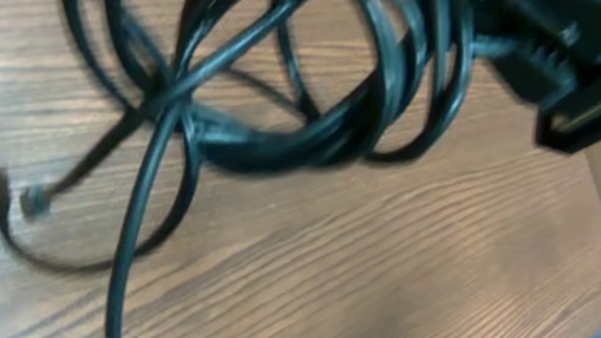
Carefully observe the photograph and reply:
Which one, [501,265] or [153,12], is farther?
[501,265]

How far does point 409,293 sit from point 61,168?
348 mm

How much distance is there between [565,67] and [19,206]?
12.03 inches

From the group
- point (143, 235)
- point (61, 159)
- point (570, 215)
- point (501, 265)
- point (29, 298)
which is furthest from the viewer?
point (570, 215)

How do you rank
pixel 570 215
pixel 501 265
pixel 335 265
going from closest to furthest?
pixel 335 265 → pixel 501 265 → pixel 570 215

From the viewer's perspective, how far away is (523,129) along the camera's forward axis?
0.762 metres

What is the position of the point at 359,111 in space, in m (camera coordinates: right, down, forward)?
(0.015, -0.015, 0.146)

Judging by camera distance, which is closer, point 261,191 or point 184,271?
point 184,271

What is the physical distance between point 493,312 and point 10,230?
51.0cm

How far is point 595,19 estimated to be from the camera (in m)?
0.145

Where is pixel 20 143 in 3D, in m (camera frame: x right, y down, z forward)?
(-0.181, -0.017, 0.339)

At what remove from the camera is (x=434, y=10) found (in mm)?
156

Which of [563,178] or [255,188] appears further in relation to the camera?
[563,178]

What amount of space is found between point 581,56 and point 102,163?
30.6 centimetres

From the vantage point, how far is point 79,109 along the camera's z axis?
37.1 cm

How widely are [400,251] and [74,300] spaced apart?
12.73 inches

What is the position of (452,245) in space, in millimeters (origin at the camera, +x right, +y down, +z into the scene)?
(163, 84, 601)

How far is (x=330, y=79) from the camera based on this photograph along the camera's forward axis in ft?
1.788

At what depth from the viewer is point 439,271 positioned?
1.889 feet

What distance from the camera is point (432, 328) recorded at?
54.7 centimetres

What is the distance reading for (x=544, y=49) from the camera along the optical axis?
16.3cm

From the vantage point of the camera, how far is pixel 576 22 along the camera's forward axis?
14.7 centimetres

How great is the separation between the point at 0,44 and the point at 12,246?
135mm
